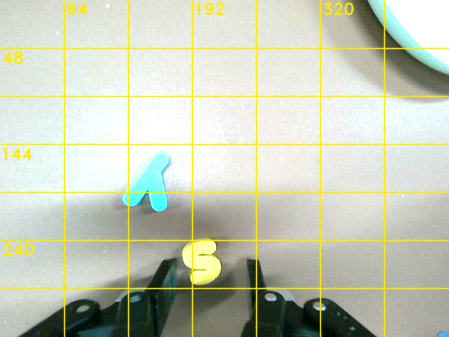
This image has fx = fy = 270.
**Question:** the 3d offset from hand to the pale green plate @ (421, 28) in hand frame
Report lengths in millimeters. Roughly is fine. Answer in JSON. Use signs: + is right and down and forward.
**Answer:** {"right_mm": 150, "down_mm": -161, "forward_mm": 43}

